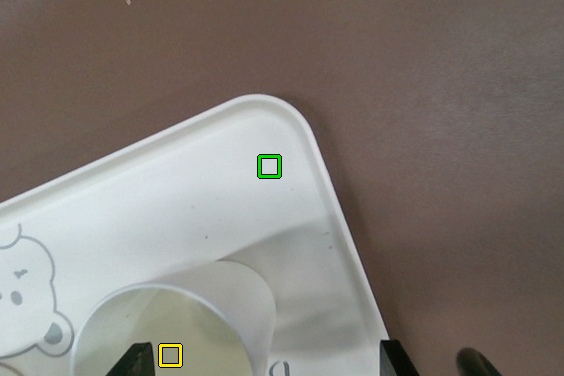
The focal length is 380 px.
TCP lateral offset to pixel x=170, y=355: left 52 mm
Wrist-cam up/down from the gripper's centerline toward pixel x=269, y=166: up
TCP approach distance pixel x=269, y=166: 59 mm
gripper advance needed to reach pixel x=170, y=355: 33 mm
